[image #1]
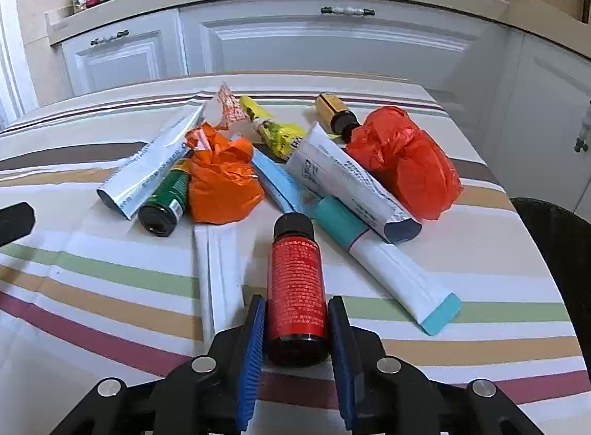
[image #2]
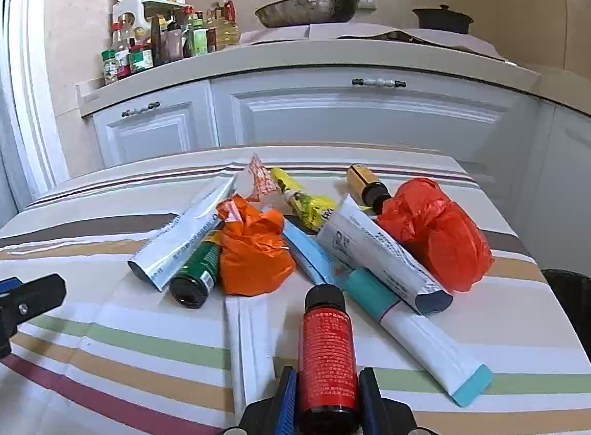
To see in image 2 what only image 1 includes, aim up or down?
down
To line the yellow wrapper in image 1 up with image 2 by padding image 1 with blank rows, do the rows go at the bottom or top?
top
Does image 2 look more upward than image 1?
yes
